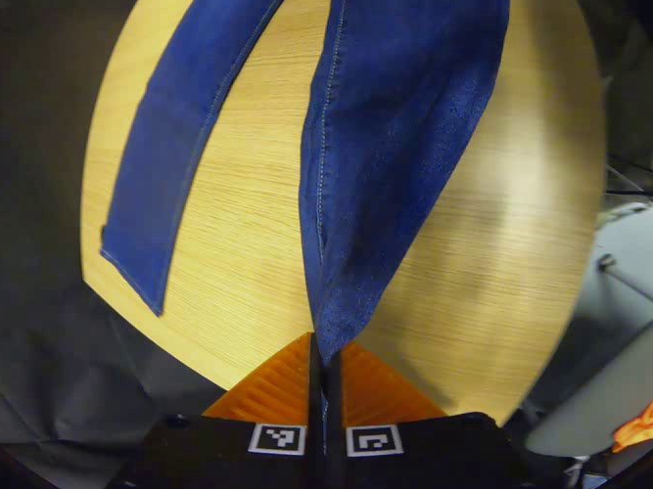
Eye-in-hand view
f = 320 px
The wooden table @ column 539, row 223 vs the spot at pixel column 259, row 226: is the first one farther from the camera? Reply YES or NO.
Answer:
NO
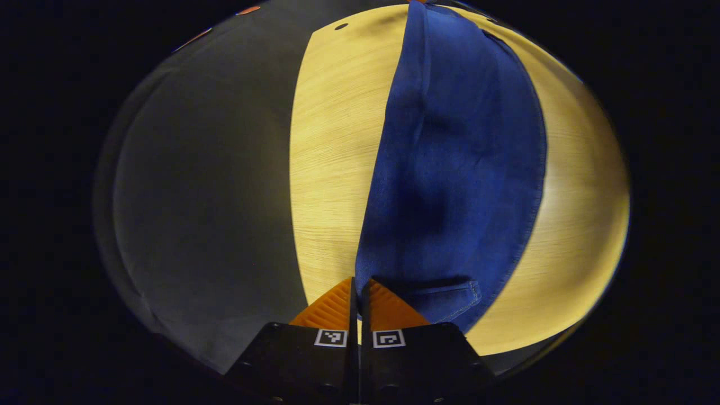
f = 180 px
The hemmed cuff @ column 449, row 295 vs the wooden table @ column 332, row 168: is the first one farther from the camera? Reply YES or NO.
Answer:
NO
